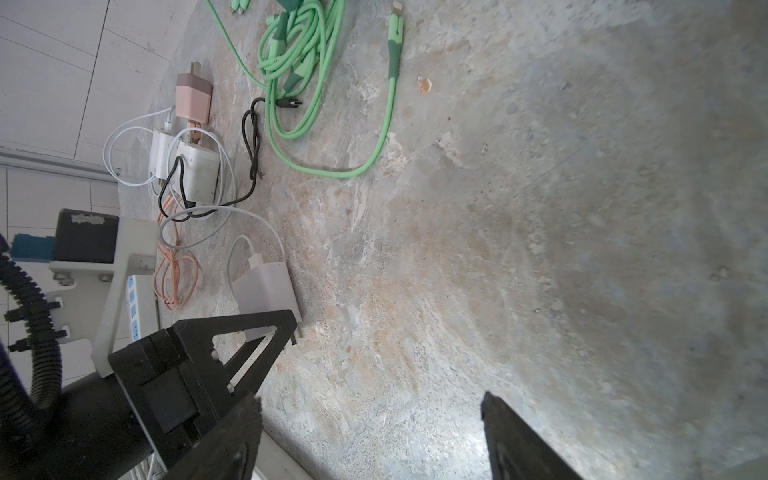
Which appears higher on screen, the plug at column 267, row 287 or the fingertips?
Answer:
the plug at column 267, row 287
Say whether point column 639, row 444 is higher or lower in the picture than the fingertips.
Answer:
lower
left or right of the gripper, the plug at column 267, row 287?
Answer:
left
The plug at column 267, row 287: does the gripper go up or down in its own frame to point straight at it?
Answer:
down
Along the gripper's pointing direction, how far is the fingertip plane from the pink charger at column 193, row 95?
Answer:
0.302 metres
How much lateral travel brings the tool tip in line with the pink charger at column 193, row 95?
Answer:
left 0.202 metres
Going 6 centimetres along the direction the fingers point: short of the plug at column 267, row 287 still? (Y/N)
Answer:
Y
